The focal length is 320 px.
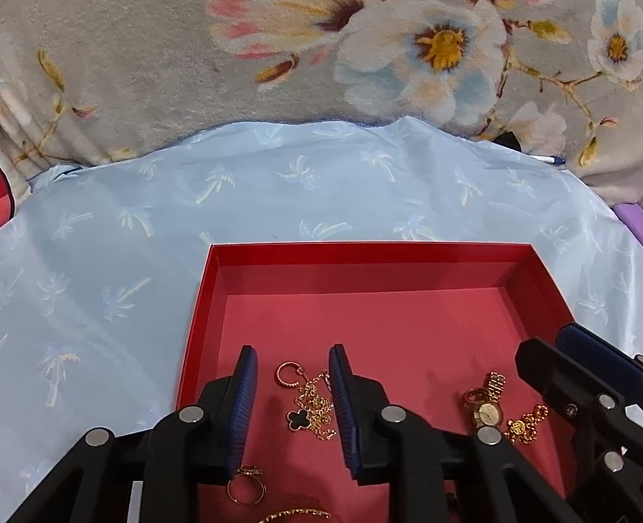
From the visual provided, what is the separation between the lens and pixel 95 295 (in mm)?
211

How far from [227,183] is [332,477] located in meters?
0.274

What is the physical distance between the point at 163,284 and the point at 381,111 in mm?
329

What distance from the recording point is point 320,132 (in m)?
0.369

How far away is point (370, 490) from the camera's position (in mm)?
138

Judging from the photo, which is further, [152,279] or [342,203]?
[342,203]

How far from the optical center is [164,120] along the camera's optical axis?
0.346m

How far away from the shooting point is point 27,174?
0.332 m

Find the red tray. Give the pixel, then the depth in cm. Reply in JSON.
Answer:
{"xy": [370, 257], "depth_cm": 21.3}

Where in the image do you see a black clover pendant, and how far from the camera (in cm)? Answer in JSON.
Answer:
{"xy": [299, 421], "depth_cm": 16.4}

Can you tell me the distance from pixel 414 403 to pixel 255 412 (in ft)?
0.313

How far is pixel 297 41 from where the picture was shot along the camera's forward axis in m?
0.292

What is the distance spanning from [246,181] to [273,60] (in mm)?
148

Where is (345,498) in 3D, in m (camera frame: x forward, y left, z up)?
(0.134, -0.016, -0.123)

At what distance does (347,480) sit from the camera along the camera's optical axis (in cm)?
14.2

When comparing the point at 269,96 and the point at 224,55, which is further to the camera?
the point at 269,96

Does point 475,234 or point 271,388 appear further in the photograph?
point 475,234

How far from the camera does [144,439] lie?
0.212 ft

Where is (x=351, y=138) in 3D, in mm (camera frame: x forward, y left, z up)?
(362, -38, 146)
